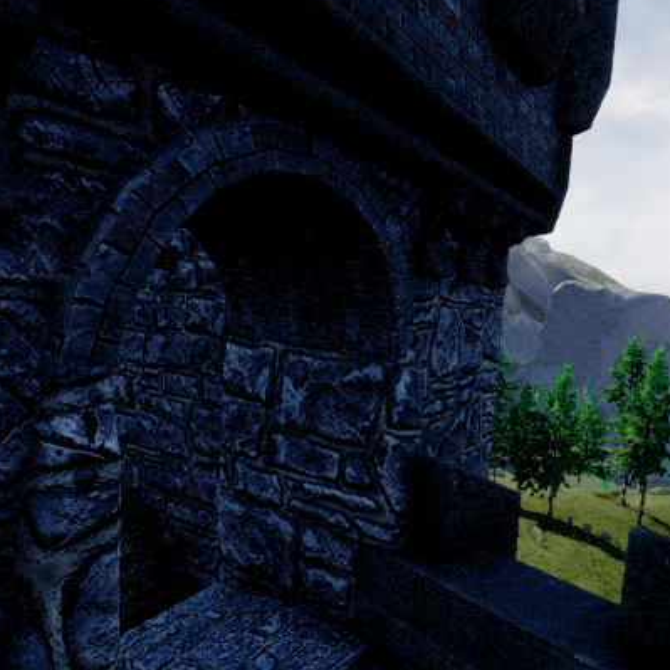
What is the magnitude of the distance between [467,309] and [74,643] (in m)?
5.12

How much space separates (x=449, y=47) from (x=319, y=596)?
5.19 m

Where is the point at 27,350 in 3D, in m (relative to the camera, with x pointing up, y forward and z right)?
(-0.07, 2.31, -1.28)

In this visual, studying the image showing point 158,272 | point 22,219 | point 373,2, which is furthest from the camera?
point 158,272

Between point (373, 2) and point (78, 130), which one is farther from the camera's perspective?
point (373, 2)

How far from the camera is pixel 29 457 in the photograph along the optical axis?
2.33 metres

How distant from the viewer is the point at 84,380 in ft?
8.03

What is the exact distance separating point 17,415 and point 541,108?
20.9 feet

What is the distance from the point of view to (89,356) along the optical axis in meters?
2.47

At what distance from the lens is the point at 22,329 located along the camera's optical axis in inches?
90.0

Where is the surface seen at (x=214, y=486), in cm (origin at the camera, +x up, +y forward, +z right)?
(-245, 868, -193)

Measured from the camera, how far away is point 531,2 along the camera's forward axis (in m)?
4.61

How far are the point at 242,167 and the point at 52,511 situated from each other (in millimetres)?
1979

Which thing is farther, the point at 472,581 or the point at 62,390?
the point at 472,581

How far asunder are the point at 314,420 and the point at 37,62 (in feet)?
12.7

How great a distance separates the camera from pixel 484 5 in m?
4.69

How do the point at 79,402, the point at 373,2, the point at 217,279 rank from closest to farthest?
the point at 79,402 < the point at 373,2 < the point at 217,279

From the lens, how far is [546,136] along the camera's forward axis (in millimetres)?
6696

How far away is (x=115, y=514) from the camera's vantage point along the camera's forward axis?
247cm

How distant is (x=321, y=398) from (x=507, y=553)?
8.20 feet

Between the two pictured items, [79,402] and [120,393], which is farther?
[120,393]

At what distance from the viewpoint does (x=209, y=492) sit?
8.76 metres

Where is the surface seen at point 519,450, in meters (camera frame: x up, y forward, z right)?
(-8.15, 36.77, 12.97)
